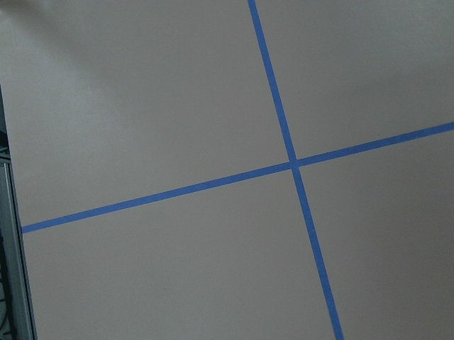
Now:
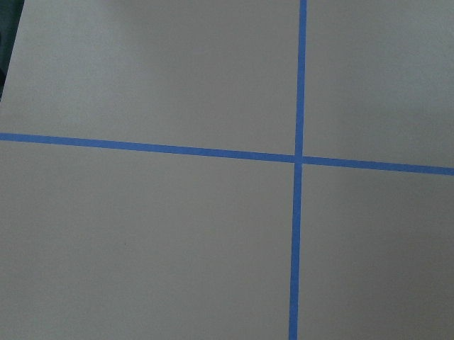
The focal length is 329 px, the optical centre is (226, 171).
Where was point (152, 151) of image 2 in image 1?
[160, 200]
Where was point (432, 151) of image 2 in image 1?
[422, 114]
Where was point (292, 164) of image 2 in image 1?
[289, 171]
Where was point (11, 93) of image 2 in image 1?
[23, 187]
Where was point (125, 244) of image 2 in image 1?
[165, 289]
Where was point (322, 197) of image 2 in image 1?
[327, 192]
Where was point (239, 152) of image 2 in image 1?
[237, 175]
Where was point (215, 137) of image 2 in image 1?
[211, 168]
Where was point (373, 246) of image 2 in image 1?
[388, 224]
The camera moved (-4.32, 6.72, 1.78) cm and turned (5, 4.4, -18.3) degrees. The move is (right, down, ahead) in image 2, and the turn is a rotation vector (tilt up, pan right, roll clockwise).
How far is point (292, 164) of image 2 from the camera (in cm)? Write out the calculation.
Same point in image 1: (289, 171)
Lens distortion: small
Without the rotation = (289, 171) rotated by (-5, -4.4, 18.3) degrees = (256, 215)
Shift in y = 215 - 164 = 51 px
Pixels from centre = 215 - 171 = 44 px
Depth = (focal length * move down - pixels from centre * move ahead) / shift = (329 * 6.72 - 44 * 1.78) / 51 = (2210.88 - 78.32) / 51 = 2132.56 / 51 = 41.8 cm
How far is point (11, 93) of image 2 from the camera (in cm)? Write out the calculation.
Same point in image 1: (23, 187)
Lens distortion: small
Without the rotation = (23, 187) rotated by (-5, -4.4, 18.3) degrees = (-12, 145)
Shift in y = 145 - 93 = 52 px
Pixels from centre = 145 - 171 = -26 px
Depth = (focal length * move down - pixels from centre * move ahead) / shift = (329 * 6.72 - (-26) * 1.78) / 52 = (2210.88 - (-46.28)) / 52 = 2257.16 / 52 = 43.4 cm
